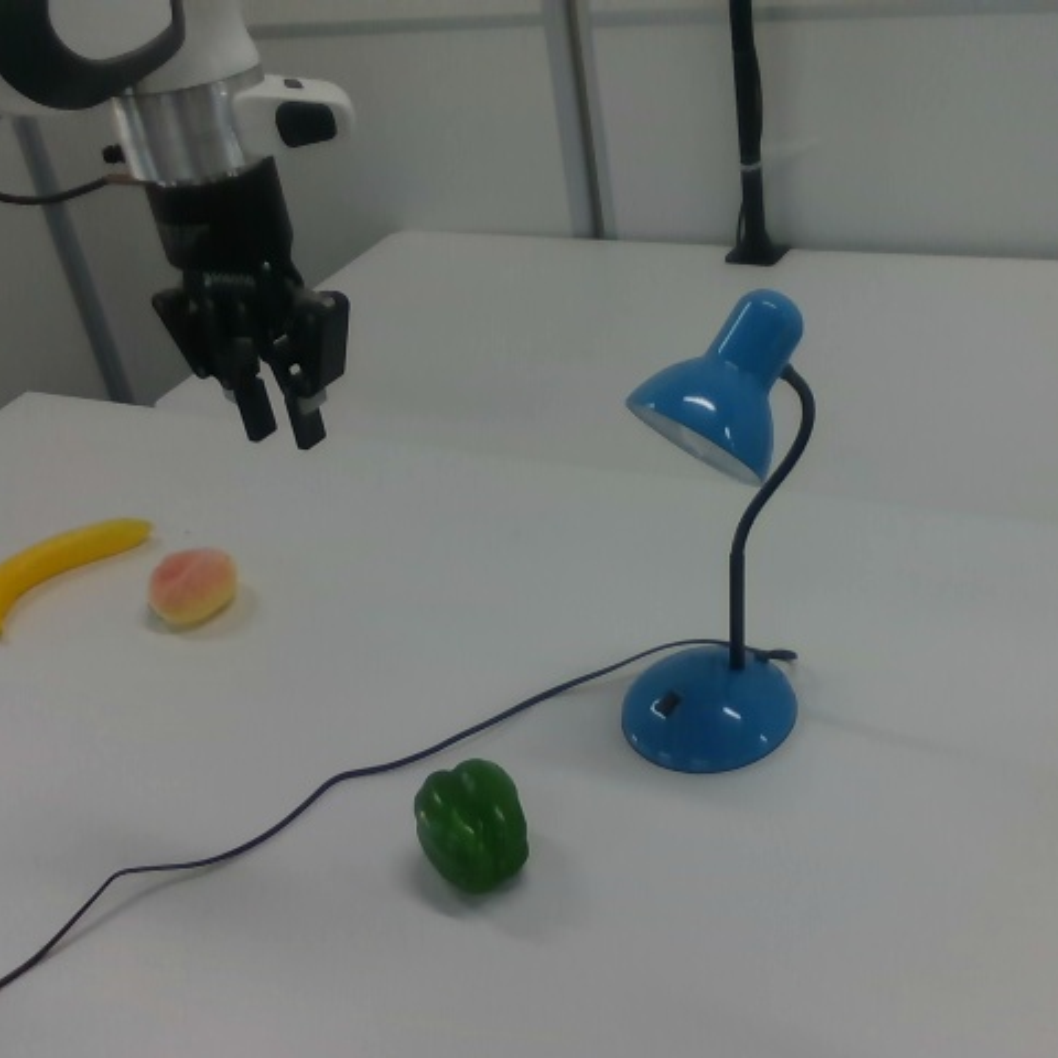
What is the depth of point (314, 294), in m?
0.787
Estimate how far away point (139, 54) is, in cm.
66.0
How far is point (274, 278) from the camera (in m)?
0.781
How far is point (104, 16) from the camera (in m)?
0.638
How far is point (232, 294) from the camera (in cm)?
80.2
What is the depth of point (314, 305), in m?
0.776
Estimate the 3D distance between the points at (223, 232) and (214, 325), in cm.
7.6
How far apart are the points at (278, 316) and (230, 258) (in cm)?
4.6
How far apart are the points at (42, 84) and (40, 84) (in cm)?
0.1
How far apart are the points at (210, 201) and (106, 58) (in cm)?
11.6
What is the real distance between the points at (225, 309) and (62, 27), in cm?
21.5
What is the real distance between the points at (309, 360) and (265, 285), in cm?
5.0
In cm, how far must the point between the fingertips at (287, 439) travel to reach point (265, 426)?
2.0
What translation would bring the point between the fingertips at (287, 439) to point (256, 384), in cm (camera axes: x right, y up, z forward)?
-1.9, 3.5, -0.5
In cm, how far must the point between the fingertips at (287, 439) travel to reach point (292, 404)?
4.2
